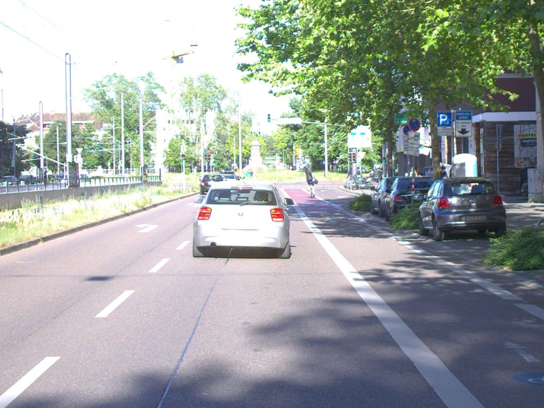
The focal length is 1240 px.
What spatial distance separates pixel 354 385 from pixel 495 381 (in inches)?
45.5

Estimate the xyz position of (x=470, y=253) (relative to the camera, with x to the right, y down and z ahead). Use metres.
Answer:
(4.13, 1.03, 25.72)

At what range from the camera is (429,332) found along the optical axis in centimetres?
1287

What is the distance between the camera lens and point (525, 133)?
208ft

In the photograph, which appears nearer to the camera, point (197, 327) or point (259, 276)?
point (197, 327)

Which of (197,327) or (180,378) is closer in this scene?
(180,378)

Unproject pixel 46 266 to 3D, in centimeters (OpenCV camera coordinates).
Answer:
(-384, 106, 2106)

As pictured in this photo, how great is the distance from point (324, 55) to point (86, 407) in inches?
1052

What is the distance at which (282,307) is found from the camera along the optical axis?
14912 mm

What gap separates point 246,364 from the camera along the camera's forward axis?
34.5 ft

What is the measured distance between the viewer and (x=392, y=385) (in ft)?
31.2

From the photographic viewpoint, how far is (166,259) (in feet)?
76.3

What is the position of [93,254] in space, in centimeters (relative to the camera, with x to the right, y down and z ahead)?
(-347, 98, 2407)

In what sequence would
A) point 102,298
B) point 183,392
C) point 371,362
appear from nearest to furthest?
point 183,392 → point 371,362 → point 102,298

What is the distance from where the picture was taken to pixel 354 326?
13336mm

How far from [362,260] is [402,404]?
15.2 metres

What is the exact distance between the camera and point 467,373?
10.1 m

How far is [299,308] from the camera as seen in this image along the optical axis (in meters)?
14.8

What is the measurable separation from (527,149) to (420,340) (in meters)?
52.9

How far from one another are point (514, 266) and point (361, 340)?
367 inches

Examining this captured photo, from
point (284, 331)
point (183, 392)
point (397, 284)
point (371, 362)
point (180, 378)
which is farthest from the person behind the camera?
point (397, 284)

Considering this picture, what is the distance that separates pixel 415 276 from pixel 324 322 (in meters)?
6.49

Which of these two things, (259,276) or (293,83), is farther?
(293,83)
